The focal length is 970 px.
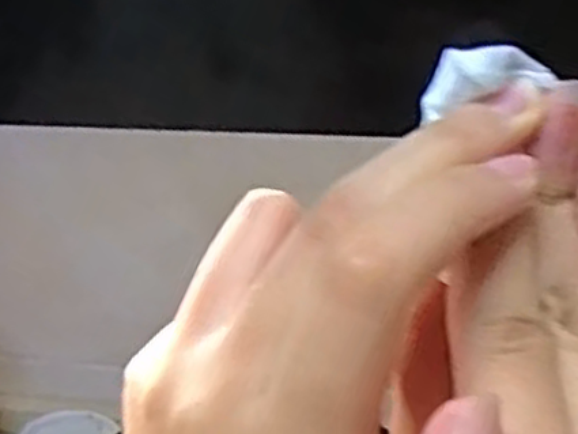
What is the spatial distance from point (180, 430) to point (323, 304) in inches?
1.82

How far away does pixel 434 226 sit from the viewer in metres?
0.170

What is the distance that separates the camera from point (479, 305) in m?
0.188

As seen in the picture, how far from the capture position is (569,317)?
0.643 feet

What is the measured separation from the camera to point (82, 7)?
19.17 inches

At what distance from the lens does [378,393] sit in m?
0.177

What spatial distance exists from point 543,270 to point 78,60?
1.155ft

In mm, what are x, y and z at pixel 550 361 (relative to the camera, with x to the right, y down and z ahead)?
(50, 28, 189)

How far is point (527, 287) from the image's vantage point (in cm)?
19.0

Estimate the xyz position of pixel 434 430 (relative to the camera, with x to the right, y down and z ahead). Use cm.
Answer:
(2.5, 3.7, 16.8)

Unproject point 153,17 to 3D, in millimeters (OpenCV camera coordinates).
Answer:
(-74, -108, 524)

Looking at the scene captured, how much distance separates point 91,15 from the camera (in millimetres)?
494

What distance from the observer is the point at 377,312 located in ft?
0.545

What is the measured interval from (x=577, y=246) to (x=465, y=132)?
36 millimetres

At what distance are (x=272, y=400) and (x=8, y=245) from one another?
88.3 centimetres

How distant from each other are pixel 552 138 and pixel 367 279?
59 millimetres

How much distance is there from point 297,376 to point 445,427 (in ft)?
0.090

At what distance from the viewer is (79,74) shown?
50.2cm
